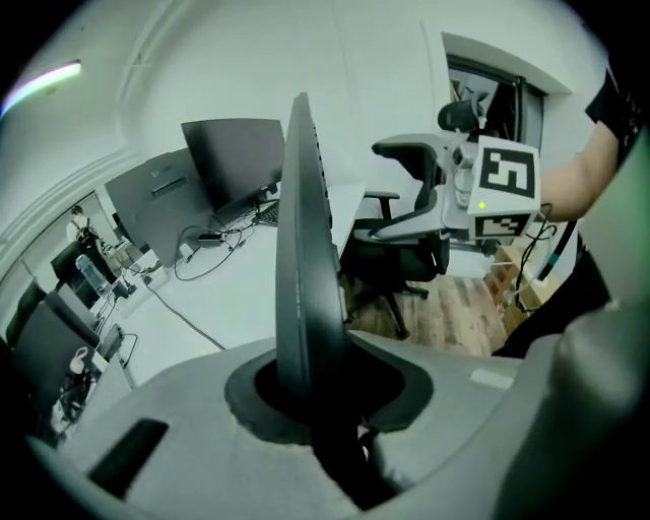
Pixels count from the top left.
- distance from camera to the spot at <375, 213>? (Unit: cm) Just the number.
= 110.1
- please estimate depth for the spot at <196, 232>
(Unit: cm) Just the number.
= 51.8
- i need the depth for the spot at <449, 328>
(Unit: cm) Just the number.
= 83.5
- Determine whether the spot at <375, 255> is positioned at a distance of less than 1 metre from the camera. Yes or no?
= yes
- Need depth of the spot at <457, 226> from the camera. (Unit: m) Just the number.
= 0.126
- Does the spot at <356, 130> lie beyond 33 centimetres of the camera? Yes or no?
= yes
